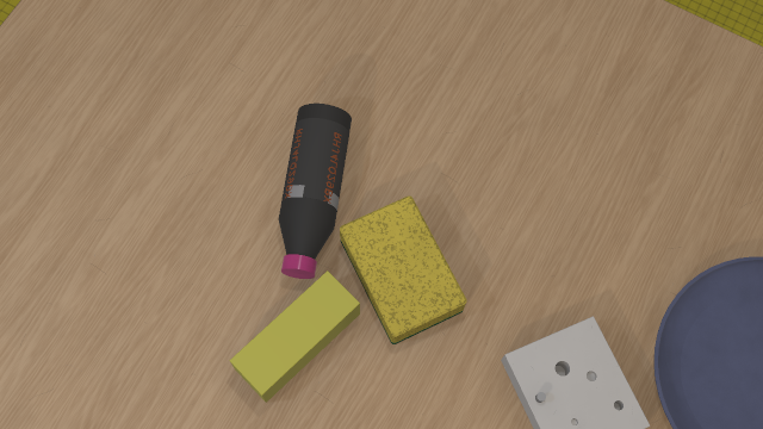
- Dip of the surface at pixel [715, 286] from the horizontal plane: 21°
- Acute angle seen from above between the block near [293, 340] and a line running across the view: 44°
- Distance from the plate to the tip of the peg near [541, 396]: 8 millimeters
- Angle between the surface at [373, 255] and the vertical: 90°
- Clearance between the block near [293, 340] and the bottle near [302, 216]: 7 millimeters
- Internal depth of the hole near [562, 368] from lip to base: 20 millimeters
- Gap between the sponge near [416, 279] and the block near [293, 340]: 13 millimeters
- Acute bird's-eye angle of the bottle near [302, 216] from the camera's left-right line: 82°
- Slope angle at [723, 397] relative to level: 0°
